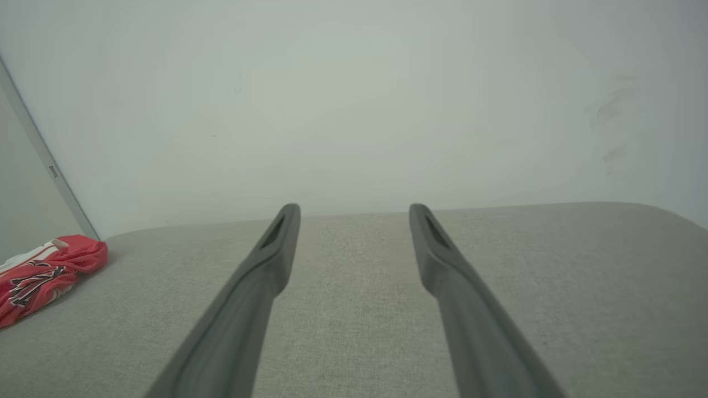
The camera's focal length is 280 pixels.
The spot at column 363, row 366 has a depth from the camera of 22.7 centimetres.
The camera is separated from the spot at column 591, row 124 by 50.6 centimetres.
Of the spot at column 483, row 78 and the spot at column 468, row 292, the one farther from the camera is the spot at column 483, row 78.
Of the spot at column 144, row 28 and the spot at column 55, row 130, nearest the camera position is the spot at column 144, row 28.
The straight-line distance between the spot at column 483, row 78 and the spot at column 275, row 171 is 50.0 centimetres.
Looking through the camera, the spot at column 275, row 171 is about 68.1 centimetres away.
